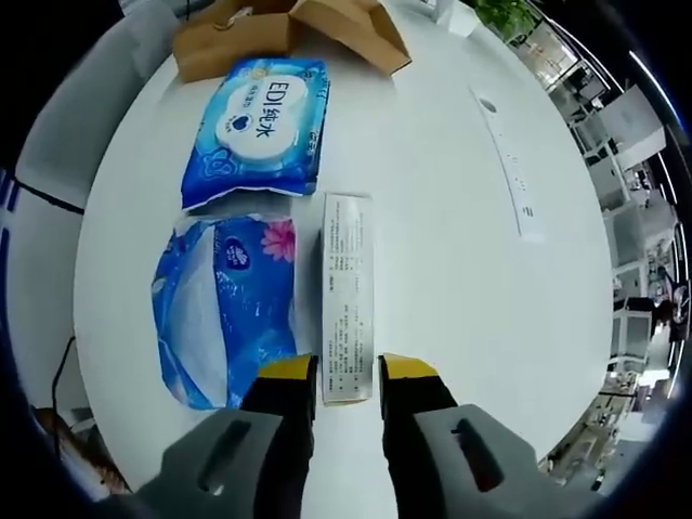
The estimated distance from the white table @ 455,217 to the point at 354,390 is 7.4 inches.
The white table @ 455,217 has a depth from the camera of 8.4 inches.
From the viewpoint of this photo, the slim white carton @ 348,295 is 4.6 inches away.
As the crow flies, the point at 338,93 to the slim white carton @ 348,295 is 9.4 inches.
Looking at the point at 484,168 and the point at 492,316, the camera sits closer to the point at 492,316.
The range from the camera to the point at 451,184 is 8.7 inches.
